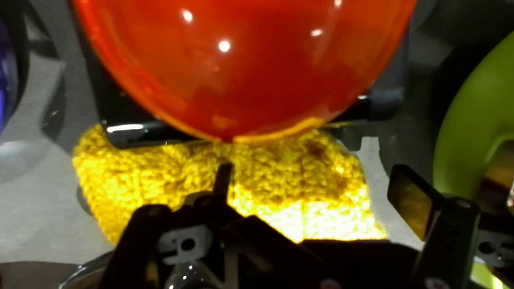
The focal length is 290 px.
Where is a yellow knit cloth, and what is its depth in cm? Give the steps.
Pixel: (298, 187)
Edge pixels: (80, 184), (364, 181)
Apparent size = √((364 − 80)² + (184 − 181)²) = 284 px
True size ≈ 15.0 cm
Distance from the camera = focal length × true size ÷ apparent size = 290 × 15.0 ÷ 284 = 15.3 cm
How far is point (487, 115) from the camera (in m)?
0.13
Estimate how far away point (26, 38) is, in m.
0.15
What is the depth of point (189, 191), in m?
0.15
